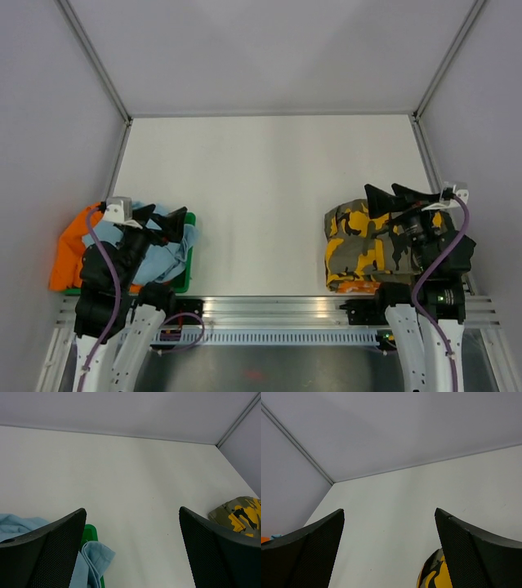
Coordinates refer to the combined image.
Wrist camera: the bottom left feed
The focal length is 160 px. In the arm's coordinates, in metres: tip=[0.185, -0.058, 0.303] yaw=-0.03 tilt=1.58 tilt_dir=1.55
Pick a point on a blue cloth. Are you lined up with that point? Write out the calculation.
Blue cloth: pixel (91, 559)
Where the gripper would land, going straight down: (102, 571)
Gap right in the picture: about -0.024 m
Gap up in the picture: about 0.021 m
Picture right, in the arm's axes = (cos(yaw), sin(yaw)) = (cos(-0.03), sin(-0.03)) = (1.000, -0.030)
Picture up, in the arm's axes = (-sin(yaw), cos(yaw)) = (0.030, 1.000)
Move = gap right * picture right + gap up * picture up = -0.024 * (1.000, -0.030) + 0.021 * (0.030, 1.000) = (-0.023, 0.022) m
Goal = tip + move = (0.185, -0.058) + (-0.023, 0.022) = (0.162, -0.036) m
Length of the move = sqrt((-0.023)^2 + 0.022^2) = 0.032 m
Lined up (within 0.02 m)? 0.032 >= 0.02, so no
